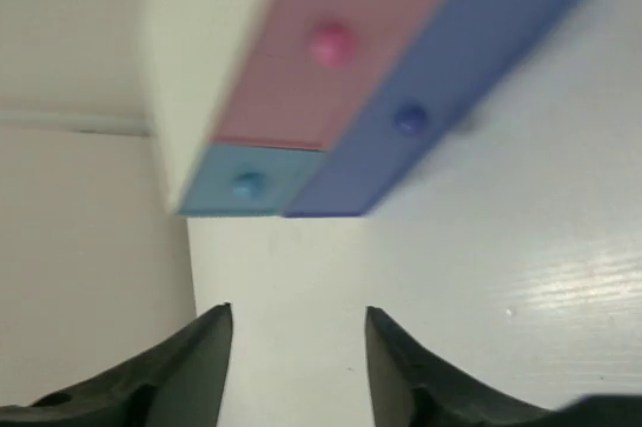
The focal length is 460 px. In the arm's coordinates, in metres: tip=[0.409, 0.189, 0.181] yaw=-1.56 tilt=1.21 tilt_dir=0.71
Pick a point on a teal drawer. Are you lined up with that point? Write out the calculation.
Teal drawer: at (239, 180)
Where the gripper would land if lowered straight down: (592, 284)
Error right in the image ≈ -0.148 m
Error up in the image ≈ 0.058 m
Image right, in the arm's axes = (cos(yaw), sin(yaw)) = (cos(-1.56), sin(-1.56)) = (0.011, -1.000)
Image up, in the arm's axes = (-sin(yaw), cos(yaw)) = (1.000, 0.011)
Move = error right × image right + error up × image up = -0.148 × (0.011, -1.000) + 0.058 × (1.000, 0.011) = (0.056, 0.149) m
New position = tip + move = (0.409, 0.189) + (0.056, 0.149) = (0.465, 0.338) m
Distance to move = √(0.056² + 0.149²) = 0.159 m
Lined up (within 0.02 m)? 0.159 ≥ 0.02, so no
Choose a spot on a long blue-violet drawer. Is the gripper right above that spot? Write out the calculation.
Long blue-violet drawer: at (490, 21)
Where the gripper would land if lowered straight down: (592, 284)
Error right in the image ≈ -0.033 m
Error up in the image ≈ 0.132 m
Image right, in the arm's axes = (cos(yaw), sin(yaw)) = (cos(-1.56), sin(-1.56)) = (0.011, -1.000)
Image up, in the arm's axes = (-sin(yaw), cos(yaw)) = (1.000, 0.011)
Move = error right × image right + error up × image up = -0.033 × (0.011, -1.000) + 0.132 × (1.000, 0.011) = (0.132, 0.034) m
New position = tip + move = (0.409, 0.189) + (0.132, 0.034) = (0.541, 0.223) m
Distance to move = √(0.132² + 0.034²) = 0.136 m
Lined up (within 0.02 m)? 0.136 ≥ 0.02, so no
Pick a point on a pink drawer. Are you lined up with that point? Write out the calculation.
Pink drawer: at (292, 102)
Where the gripper would land if lowered straight down: (592, 284)
Error right in the image ≈ -0.092 m
Error up in the image ≈ 0.094 m
Image right, in the arm's axes = (cos(yaw), sin(yaw)) = (cos(-1.56), sin(-1.56)) = (0.011, -1.000)
Image up, in the arm's axes = (-sin(yaw), cos(yaw)) = (1.000, 0.011)
Move = error right × image right + error up × image up = -0.092 × (0.011, -1.000) + 0.094 × (1.000, 0.011) = (0.093, 0.093) m
New position = tip + move = (0.409, 0.189) + (0.093, 0.093) = (0.502, 0.282) m
Distance to move = √(0.093² + 0.093²) = 0.132 m
Lined up (within 0.02 m)? 0.132 ≥ 0.02, so no
